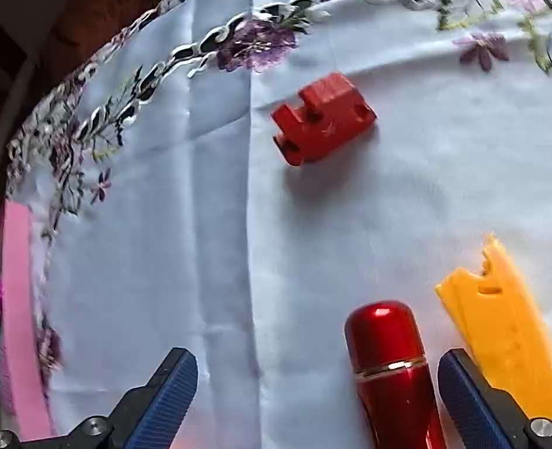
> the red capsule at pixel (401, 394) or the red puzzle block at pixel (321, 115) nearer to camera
red capsule
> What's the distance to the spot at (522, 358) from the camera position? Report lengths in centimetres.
8
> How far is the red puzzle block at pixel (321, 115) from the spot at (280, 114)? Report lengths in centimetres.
2
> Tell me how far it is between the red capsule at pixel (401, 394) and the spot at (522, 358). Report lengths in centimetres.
4
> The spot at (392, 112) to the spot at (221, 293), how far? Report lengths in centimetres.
12
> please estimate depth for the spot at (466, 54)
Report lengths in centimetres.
15
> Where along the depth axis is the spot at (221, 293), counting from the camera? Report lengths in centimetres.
17
